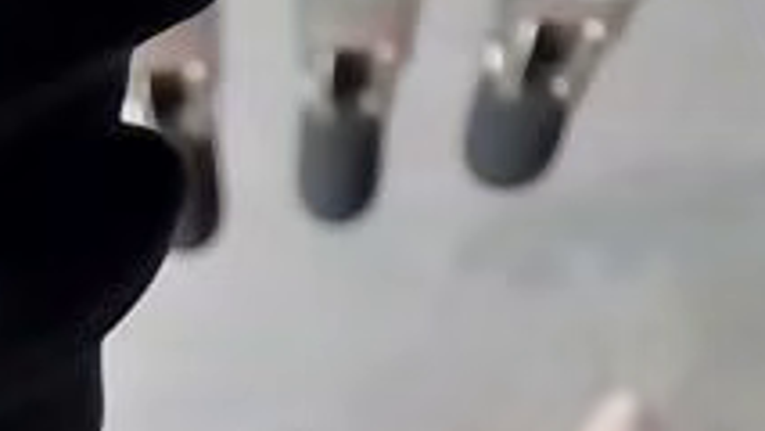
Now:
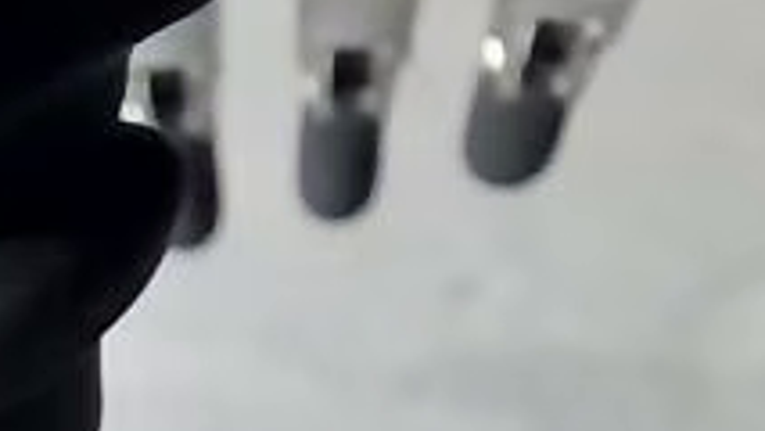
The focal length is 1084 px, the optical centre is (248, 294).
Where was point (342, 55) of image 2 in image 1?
on the gripper
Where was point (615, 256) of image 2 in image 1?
out of view
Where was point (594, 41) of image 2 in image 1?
on the gripper
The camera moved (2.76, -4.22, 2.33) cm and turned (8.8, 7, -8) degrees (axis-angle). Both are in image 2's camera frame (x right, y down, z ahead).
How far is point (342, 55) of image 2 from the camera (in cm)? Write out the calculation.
Match in image 1: it moves with the camera, so can't triangulate
Depth by eye ≈ 16.4 cm
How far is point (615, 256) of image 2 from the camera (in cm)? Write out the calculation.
Match in image 1: out of view, so can't triangulate
Depth by eye ≈ 46.3 cm
